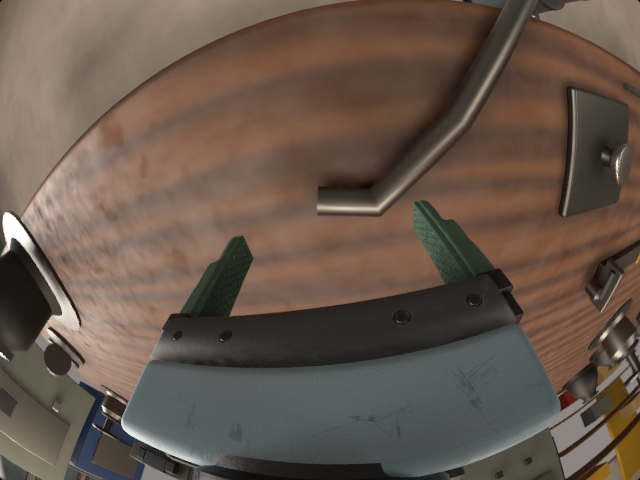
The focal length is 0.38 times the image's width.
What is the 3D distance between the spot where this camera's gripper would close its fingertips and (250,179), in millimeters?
85

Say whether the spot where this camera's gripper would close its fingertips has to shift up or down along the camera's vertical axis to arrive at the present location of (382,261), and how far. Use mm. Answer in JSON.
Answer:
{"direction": "down", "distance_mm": 26}

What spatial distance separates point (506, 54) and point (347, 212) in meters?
0.183

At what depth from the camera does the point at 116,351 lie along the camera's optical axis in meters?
0.412

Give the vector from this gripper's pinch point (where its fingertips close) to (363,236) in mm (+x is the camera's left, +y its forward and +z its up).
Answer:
(-34, 60, -2)

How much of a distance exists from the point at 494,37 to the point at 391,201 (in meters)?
0.163

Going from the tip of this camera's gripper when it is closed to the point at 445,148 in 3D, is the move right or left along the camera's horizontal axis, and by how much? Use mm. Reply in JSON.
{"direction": "right", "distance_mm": 85}

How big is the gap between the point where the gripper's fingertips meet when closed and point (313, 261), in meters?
0.081

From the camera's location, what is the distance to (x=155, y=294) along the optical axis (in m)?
0.271

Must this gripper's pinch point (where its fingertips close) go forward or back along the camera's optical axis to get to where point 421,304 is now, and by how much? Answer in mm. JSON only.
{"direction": "back", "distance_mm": 94}

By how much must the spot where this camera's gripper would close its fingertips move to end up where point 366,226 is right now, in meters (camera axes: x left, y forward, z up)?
(-0.036, 0.055, 0.007)

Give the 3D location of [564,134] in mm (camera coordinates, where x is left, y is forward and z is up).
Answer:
(-255, 139, 110)

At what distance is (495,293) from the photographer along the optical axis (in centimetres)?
5.2

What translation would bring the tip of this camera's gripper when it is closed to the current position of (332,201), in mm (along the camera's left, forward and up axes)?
(-4, 20, 23)

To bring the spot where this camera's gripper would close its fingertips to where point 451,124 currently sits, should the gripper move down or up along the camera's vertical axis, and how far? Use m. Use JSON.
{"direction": "up", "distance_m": 0.076}

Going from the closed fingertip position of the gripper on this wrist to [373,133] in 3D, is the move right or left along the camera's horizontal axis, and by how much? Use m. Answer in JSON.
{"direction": "right", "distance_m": 0.035}

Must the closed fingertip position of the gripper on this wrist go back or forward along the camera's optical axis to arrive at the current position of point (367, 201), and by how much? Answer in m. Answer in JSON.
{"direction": "forward", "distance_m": 0.020}

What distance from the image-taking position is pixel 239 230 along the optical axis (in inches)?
8.43

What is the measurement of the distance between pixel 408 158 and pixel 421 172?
0.014 meters

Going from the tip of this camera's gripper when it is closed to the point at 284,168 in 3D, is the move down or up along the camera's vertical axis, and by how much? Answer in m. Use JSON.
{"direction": "up", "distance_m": 0.051}
